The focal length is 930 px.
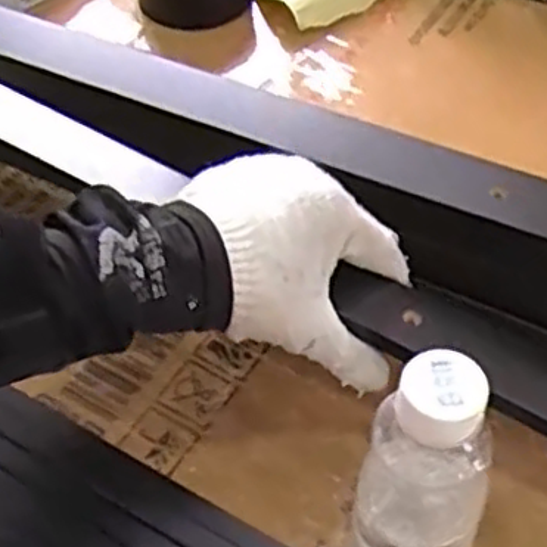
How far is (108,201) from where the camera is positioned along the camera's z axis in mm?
419

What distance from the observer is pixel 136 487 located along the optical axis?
479 mm

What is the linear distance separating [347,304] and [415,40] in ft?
1.17

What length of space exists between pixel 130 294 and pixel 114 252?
1.9 centimetres

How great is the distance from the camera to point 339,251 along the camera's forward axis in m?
0.44

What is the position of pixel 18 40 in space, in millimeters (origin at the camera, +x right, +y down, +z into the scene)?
(-150, -137, 547)

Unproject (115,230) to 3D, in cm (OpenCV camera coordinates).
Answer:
(-7.0, -1.9, 40.8)

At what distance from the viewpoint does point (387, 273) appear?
0.47 meters

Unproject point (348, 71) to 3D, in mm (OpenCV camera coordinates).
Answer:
(58, -157, 725)

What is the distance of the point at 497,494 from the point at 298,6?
423mm

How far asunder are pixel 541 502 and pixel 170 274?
253 millimetres

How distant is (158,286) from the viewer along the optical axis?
0.40 m

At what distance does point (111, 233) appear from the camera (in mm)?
404

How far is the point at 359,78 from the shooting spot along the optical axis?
2.377 ft

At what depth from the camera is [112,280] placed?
0.40 m

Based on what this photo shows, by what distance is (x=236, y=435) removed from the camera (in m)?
0.54
